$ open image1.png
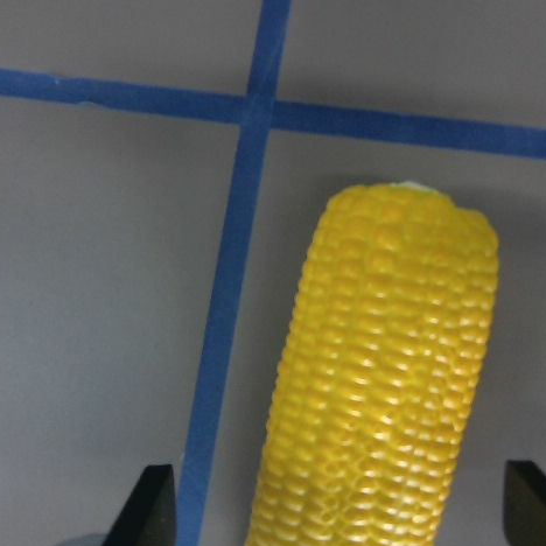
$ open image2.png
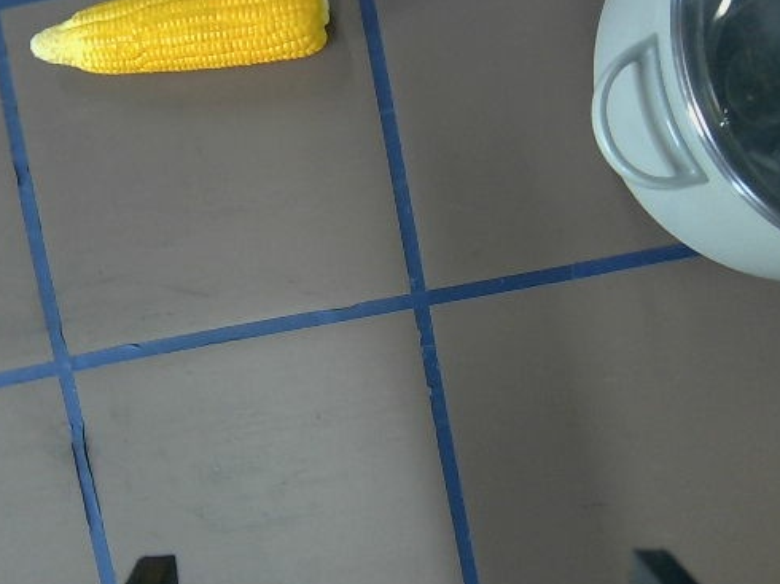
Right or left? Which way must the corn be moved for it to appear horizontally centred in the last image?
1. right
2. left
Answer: 1. right
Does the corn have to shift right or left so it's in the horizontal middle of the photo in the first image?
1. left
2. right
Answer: 1. left
